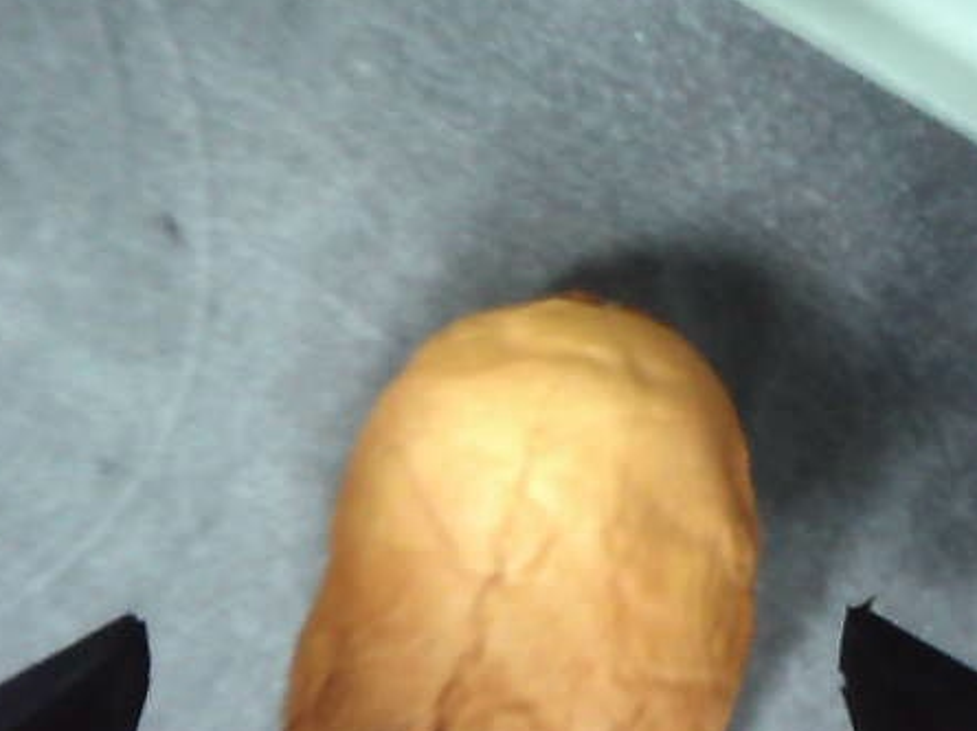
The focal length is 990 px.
Prompt: Is the potato seen at (523, 650) less than 0.3 inches away from the gripper tips or not? Return a boolean.
Response: false

